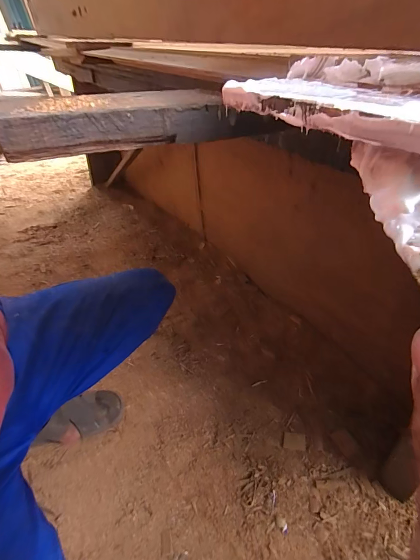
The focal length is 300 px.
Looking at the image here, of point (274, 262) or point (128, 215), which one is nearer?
point (274, 262)

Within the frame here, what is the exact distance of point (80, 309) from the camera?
1.801ft

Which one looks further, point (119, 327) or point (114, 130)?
point (119, 327)

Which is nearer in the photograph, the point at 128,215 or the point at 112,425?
the point at 112,425

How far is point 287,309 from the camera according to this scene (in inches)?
35.43

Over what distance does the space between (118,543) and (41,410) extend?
0.293m

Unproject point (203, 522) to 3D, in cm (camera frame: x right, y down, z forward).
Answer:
(-1.0, 46.4, 52.4)

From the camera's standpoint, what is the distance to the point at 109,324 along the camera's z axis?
54.4 cm

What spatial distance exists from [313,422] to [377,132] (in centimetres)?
68.5

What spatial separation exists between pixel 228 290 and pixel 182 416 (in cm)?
49.5

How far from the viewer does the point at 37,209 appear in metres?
1.875

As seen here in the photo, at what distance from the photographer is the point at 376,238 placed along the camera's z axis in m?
0.595

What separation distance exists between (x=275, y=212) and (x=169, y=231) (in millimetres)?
655

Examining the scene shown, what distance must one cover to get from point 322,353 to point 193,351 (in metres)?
0.374

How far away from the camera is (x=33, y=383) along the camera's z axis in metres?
0.466

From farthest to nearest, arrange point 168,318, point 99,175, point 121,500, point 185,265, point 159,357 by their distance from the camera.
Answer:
point 99,175 → point 185,265 → point 168,318 → point 159,357 → point 121,500

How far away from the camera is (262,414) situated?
2.235 ft

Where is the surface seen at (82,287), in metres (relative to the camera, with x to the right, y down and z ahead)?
(-0.232, 0.019, 0.583)

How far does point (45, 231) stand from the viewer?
1639 mm

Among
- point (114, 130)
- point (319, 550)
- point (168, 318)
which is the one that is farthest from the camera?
point (168, 318)

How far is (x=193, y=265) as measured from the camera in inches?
47.65

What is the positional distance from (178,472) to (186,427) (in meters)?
0.098

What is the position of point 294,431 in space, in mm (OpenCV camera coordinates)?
(199, 351, 632)
